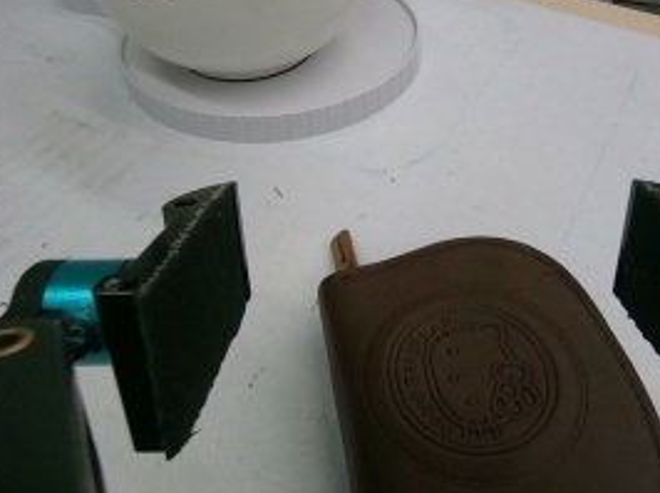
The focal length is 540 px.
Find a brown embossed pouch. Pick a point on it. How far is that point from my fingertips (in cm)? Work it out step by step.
Where the fingertips would meet: pixel (431, 286), depth: about 11.2 cm
Brown embossed pouch: pixel (504, 439), depth: about 13.6 cm
Ahead = object depth - fingertip depth = 13.6 - 11.2 = 2.4 cm
Right of the fingertips: about 2.1 cm
Down from the fingertips: about 4.1 cm
Distance = sqrt(ahead^2 + right^2 + down^2) = sqrt(2.4^2 + 2.1^2 + 4.1^2) = 5.2 cm
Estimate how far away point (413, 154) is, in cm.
25.5
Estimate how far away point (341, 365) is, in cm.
15.2
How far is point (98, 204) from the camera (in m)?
0.229
